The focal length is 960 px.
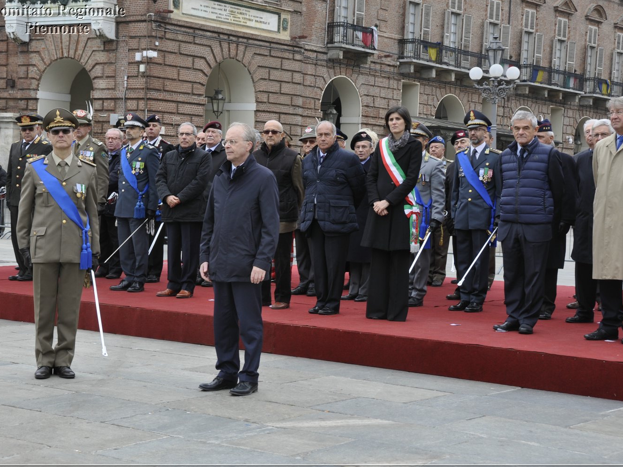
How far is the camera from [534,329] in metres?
8.87

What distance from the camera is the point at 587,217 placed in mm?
9500

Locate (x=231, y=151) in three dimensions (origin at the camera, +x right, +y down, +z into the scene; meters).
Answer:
(-0.59, -0.60, 7.05)

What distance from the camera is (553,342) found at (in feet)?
26.0

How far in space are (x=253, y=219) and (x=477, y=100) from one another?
33106mm

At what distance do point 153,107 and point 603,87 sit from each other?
27144 millimetres

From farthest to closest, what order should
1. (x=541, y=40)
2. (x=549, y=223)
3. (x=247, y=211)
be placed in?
(x=541, y=40) > (x=549, y=223) > (x=247, y=211)

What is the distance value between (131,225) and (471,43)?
29136 millimetres

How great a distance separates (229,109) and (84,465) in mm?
24443

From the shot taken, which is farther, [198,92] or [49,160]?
[198,92]

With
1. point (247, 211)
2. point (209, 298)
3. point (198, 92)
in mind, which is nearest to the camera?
point (247, 211)

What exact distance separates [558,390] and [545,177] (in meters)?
2.24

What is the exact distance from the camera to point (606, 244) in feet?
25.7

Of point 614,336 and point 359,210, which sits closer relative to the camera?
point 614,336

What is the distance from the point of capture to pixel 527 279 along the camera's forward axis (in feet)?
28.2

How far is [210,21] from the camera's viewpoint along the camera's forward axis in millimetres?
26773

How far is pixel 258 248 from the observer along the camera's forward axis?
7.11 metres

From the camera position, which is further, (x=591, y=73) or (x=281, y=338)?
(x=591, y=73)

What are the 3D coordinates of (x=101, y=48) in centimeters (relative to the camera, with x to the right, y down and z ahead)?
(-564, -499, 2590)

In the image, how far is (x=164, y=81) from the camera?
2566 cm

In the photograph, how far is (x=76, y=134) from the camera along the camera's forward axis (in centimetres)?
1211

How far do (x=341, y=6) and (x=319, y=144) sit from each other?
2357 cm

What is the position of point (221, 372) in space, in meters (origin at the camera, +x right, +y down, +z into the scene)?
(-0.67, 1.03, 7.12)
